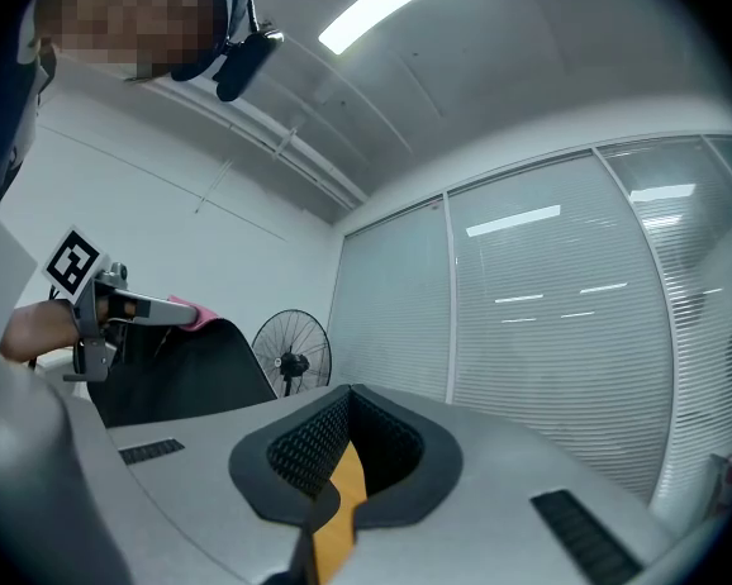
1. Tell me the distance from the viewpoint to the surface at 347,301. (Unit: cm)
About 155.5 cm
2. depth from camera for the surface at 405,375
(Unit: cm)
About 102.4 cm
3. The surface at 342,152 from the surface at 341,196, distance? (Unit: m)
About 0.773 m
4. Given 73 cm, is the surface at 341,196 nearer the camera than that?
No
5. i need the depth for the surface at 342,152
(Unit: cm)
About 198.8 cm
